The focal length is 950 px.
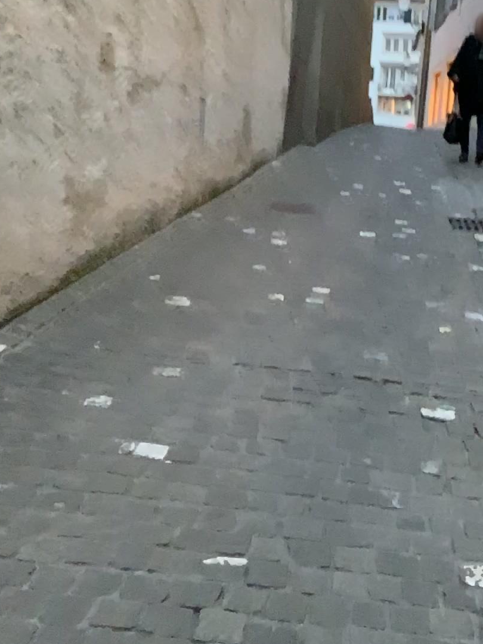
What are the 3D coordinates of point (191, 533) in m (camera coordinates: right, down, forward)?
(-0.12, 0.51, 2.39)

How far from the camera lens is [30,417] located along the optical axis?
2985 millimetres

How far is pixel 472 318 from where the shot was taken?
4.37 metres

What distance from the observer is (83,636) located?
1985 mm

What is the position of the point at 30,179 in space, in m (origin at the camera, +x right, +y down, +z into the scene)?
(-0.82, -0.55, 3.74)

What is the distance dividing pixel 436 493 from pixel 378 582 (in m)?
0.51

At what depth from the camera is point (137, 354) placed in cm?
357

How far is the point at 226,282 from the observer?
4.56 meters

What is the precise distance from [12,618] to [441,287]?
328cm

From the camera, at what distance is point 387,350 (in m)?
3.83

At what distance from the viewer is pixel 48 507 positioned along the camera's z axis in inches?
97.2

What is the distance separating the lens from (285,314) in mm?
4151

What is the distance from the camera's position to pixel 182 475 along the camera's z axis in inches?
106

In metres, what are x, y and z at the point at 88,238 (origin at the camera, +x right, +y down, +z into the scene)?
(-0.71, -0.39, 4.45)
